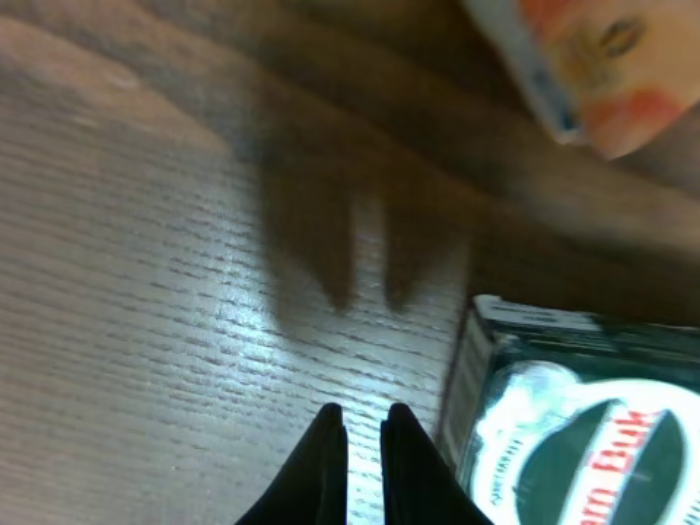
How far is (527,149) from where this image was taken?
10.1 cm

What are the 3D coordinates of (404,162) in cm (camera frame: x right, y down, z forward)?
(1.2, -2.2, 10.3)

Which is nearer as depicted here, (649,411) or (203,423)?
(649,411)

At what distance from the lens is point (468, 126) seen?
100 millimetres

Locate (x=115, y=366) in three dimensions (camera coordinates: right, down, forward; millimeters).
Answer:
(-60, 27, 122)

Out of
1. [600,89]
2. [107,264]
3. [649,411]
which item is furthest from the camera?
[107,264]

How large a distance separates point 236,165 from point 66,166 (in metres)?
0.04

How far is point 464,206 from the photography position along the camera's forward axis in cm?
10.5

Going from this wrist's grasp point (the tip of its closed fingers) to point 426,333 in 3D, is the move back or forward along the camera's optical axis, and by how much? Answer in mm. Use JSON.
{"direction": "forward", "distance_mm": 20}

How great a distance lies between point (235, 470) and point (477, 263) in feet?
0.28

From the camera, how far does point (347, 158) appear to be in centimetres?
10.3

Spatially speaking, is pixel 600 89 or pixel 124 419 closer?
pixel 600 89

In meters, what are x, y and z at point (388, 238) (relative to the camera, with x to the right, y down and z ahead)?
(0.009, -0.005, 0.108)

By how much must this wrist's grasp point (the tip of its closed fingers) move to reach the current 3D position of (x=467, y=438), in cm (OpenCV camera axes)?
(2.4, 0.3, 0.4)

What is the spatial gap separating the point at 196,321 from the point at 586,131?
94 mm

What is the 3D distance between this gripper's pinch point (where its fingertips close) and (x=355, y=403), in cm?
2.7

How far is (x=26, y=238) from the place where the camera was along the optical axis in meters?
0.11

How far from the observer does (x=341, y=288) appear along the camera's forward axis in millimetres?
112

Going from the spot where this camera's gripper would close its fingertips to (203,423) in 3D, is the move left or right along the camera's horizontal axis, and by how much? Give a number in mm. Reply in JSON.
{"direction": "left", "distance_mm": 40}

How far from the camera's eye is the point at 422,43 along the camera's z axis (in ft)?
0.31

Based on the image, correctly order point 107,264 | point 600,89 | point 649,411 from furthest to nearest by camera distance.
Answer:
point 107,264 > point 649,411 > point 600,89

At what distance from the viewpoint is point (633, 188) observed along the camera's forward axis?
0.335 feet

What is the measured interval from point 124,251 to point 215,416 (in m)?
0.05

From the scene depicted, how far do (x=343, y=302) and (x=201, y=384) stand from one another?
44 millimetres

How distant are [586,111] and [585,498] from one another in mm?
79

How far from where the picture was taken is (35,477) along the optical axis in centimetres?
13.4

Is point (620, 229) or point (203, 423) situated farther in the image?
point (203, 423)
